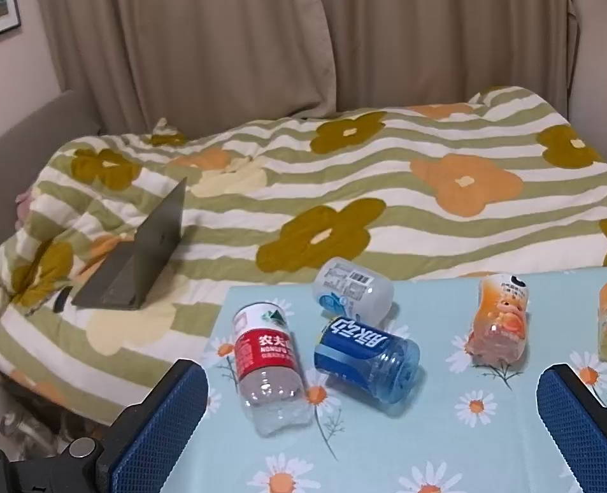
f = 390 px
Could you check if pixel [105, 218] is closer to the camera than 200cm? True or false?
true
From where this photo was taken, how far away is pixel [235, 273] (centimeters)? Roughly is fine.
85cm
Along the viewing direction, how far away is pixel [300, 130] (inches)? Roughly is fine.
54in
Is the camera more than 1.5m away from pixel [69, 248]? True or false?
false
